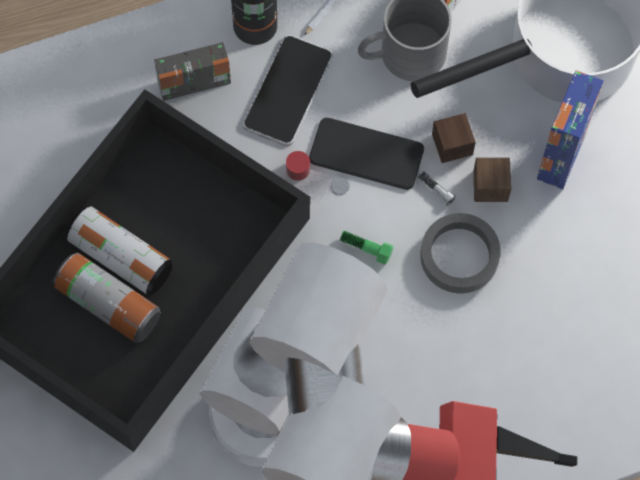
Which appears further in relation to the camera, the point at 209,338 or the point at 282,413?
the point at 209,338

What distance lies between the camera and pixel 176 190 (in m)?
2.54

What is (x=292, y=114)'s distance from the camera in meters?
2.57

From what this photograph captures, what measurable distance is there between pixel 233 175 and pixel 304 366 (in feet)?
2.13

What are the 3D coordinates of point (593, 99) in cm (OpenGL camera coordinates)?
(33.7, 17.3, -240.9)

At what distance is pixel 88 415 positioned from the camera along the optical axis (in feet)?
7.87

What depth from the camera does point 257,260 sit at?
2.43 metres

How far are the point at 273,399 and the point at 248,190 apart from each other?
415mm

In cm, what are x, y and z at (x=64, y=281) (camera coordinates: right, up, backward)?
(-32.0, -5.2, -244.3)

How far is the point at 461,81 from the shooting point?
8.529ft

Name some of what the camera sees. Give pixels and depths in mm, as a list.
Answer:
- cylinder (297,165): 2526 mm

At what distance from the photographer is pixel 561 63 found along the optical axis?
260.6 cm

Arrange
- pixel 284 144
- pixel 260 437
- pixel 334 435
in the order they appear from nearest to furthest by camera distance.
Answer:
pixel 334 435, pixel 260 437, pixel 284 144

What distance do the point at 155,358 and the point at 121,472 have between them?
15.1cm

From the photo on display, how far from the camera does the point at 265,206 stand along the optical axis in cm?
253.0

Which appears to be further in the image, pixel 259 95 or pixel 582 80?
pixel 259 95

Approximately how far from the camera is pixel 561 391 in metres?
2.45

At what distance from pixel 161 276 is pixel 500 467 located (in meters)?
0.49
